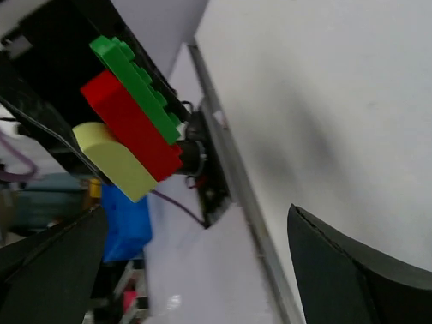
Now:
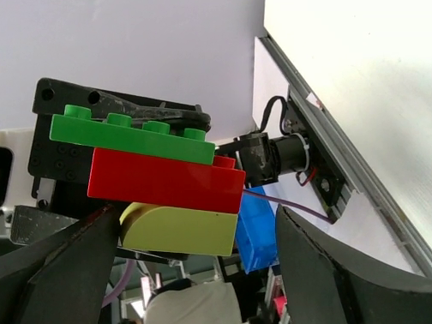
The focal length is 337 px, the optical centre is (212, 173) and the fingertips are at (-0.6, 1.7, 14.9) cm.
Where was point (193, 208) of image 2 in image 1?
[139, 161]
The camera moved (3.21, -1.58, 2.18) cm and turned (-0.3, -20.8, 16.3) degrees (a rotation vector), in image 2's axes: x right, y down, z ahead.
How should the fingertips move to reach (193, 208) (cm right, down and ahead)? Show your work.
Same point in image 1: (139, 161)
Lens distortion: small
With the camera's turn undone = (139, 161) rotated by (0.3, 20.8, -16.3) degrees = (260, 163)
Shift in x = 260 - 193 = 67 px
Pixels from centre = 260 - 212 = 48 px
Depth = (focal length * move right - pixels from centre * move ahead) / shift = (337 * 3.21 - 48 * 2.18) / 67 = (1081.77 - 104.64) / 67 = 977.13 / 67 = 14.6 cm
Right of the camera = (x - centre x) * depth / focal length = (193 - 212) * 14.6 / 337 = -0.8 cm
Down from the camera = (y - centre y) * depth / focal length = (208 - 173) * 14.6 / 337 = 1.5 cm
From the fingertips = (right, down, depth) - fingertips = (-0.8, 1.5, 14.6) - (-0.6, 1.7, 14.9) = (-0.2, -0.2, -0.3) cm
Would closing now pinch that exact spot? yes
